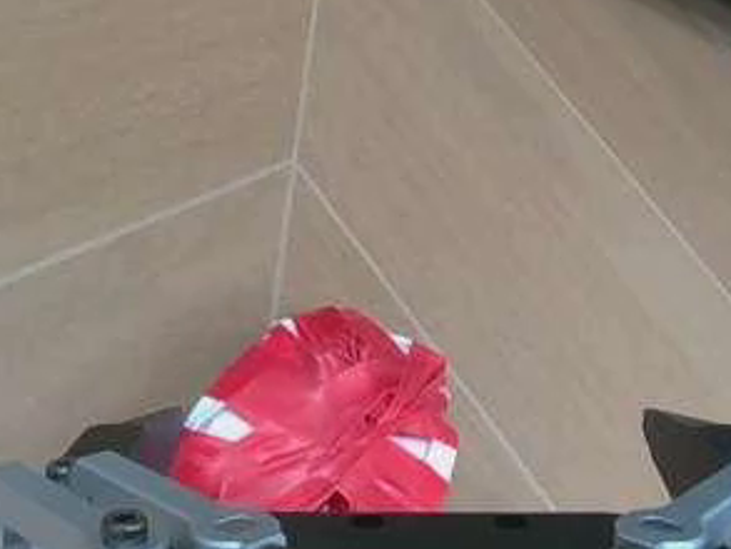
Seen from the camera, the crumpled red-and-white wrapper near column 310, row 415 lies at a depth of 225 mm.
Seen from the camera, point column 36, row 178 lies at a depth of 269 mm.
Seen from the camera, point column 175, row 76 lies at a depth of 311 mm.
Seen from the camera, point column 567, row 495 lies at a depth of 305 mm.
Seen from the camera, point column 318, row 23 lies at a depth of 355 mm.
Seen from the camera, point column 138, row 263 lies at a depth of 272 mm.
